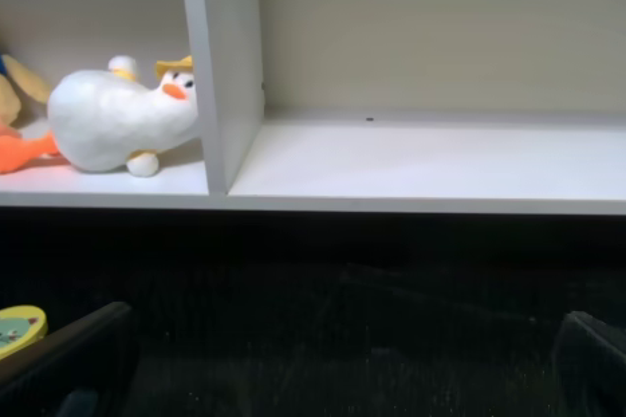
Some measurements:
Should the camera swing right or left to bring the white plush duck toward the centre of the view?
left

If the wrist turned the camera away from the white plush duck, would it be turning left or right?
right

